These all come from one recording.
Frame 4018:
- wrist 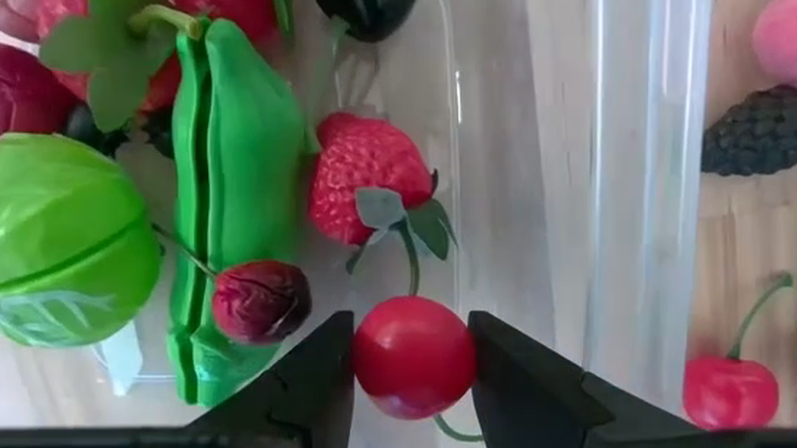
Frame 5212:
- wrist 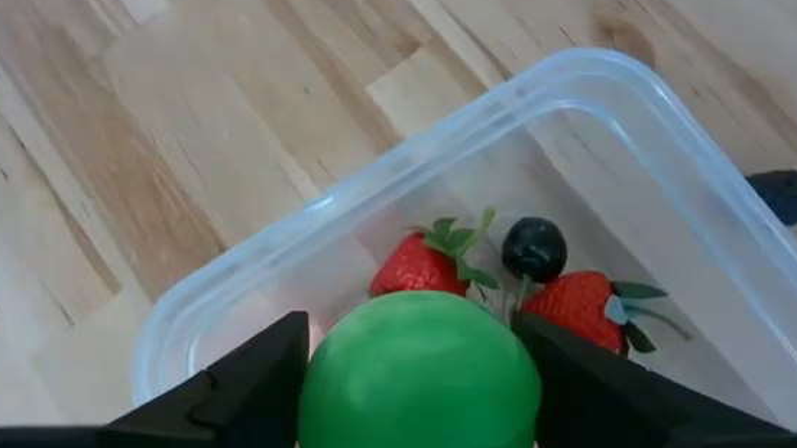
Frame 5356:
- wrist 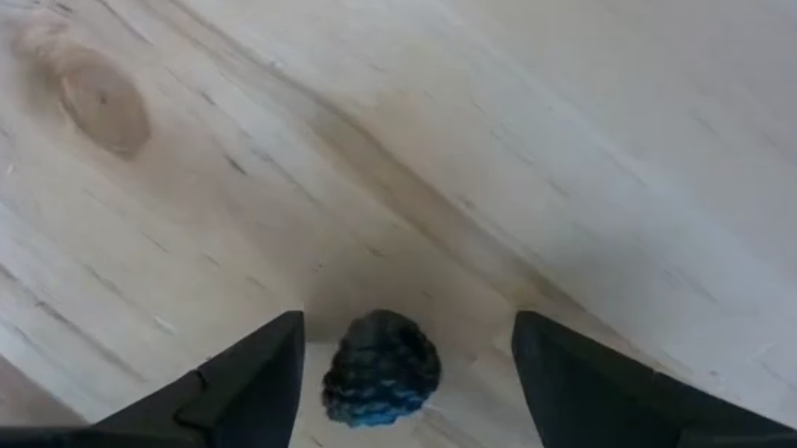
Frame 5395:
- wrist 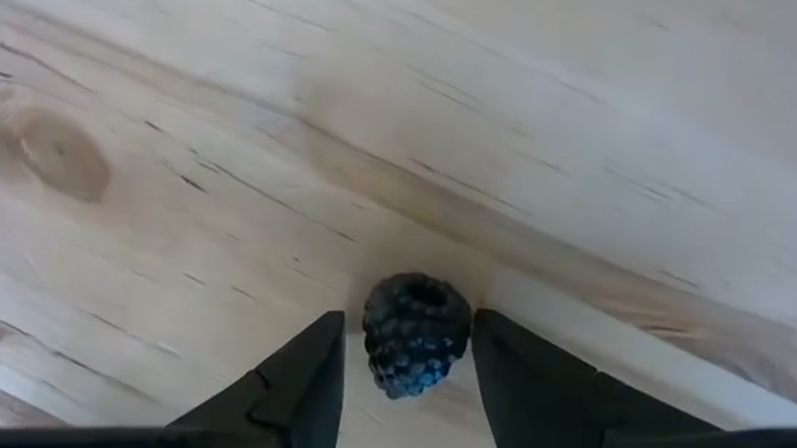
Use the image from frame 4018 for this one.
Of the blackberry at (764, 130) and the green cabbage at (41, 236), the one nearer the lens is the green cabbage.
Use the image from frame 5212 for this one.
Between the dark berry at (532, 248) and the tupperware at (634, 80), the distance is 9.9 cm.
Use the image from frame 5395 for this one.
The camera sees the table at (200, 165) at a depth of 10.2 cm.
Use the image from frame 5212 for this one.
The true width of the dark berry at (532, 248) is 2.3 cm.
